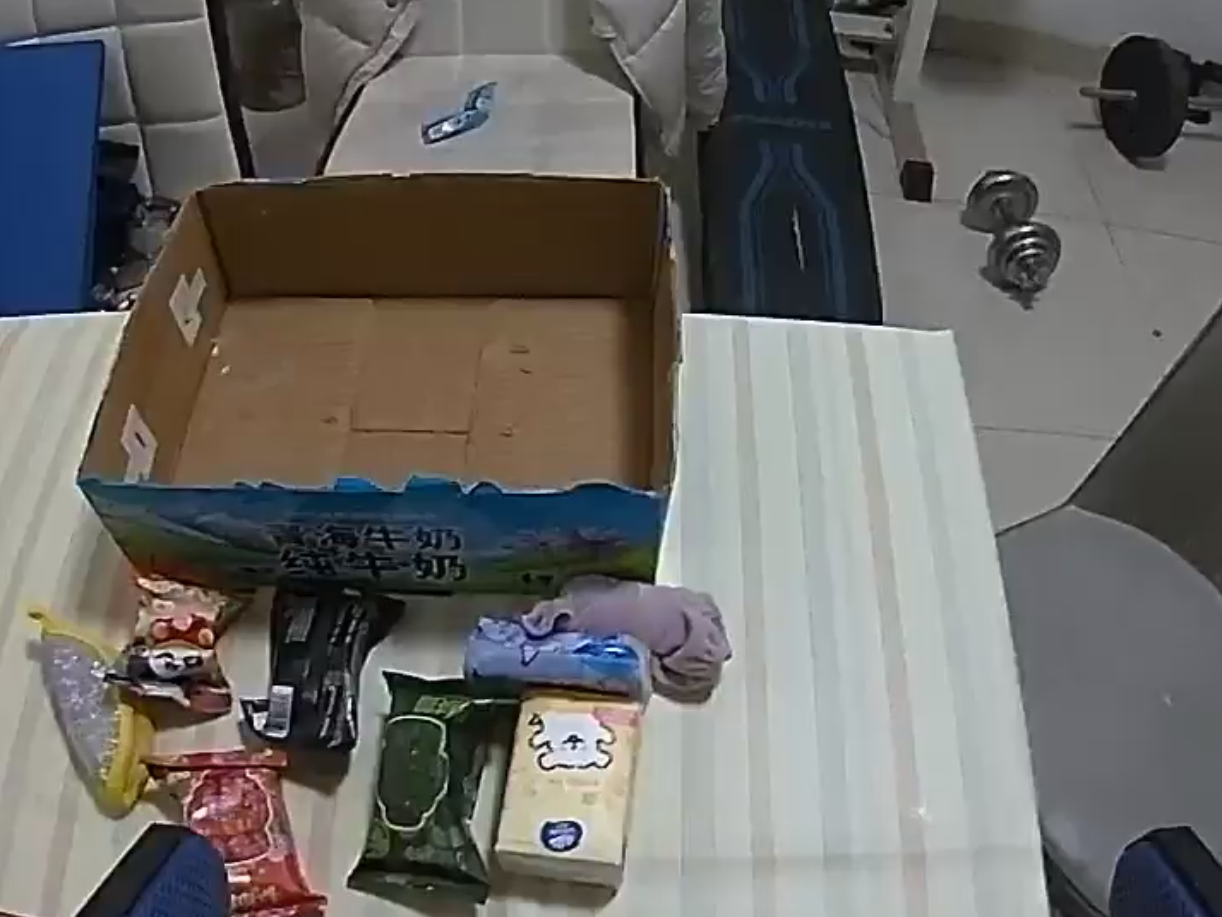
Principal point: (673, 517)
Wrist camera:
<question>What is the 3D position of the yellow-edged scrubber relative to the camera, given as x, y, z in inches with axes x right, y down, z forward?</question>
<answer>(-12.5, 4.0, 20.2)</answer>
